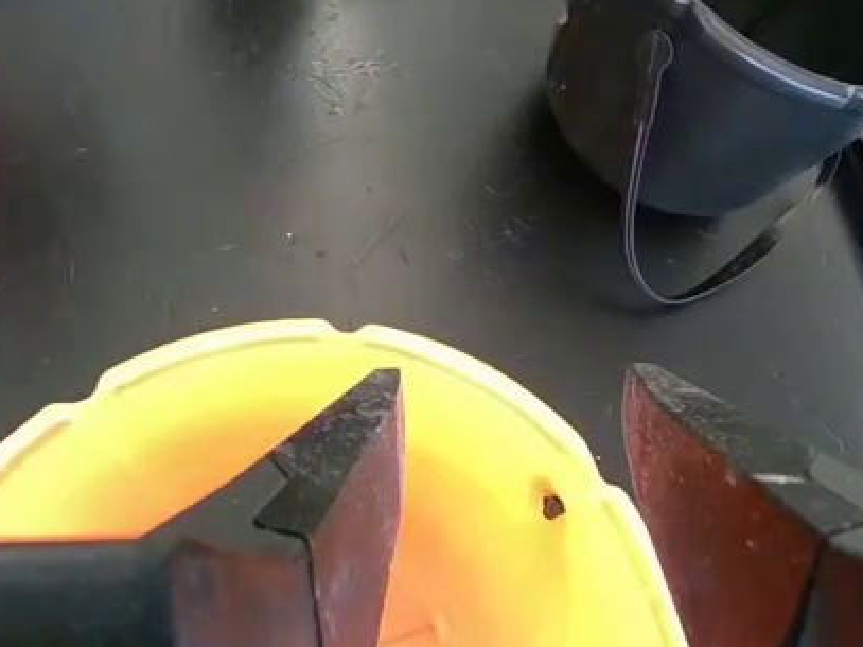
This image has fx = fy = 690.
[request] Do we move right or left to line up with the orange bucket at pixel (567, 588)?
[reply] right
[request] Do we move right or left to line up with the black bucket at pixel (770, 26)?
[reply] right
[request] Work out how far the orange bucket at pixel (567, 588) is from the camera's viewpoint. I need it in cm. No need to be exact. Leave out the unit.
[reply] 19
